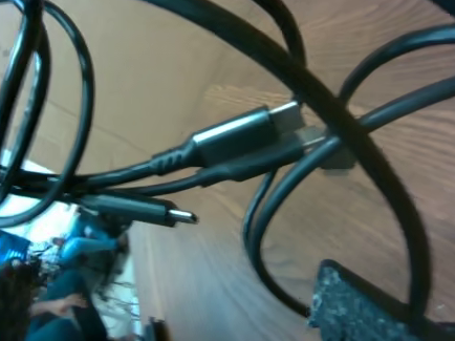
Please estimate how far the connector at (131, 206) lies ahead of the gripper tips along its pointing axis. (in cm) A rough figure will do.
1
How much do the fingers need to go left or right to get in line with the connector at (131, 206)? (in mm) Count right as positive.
-13
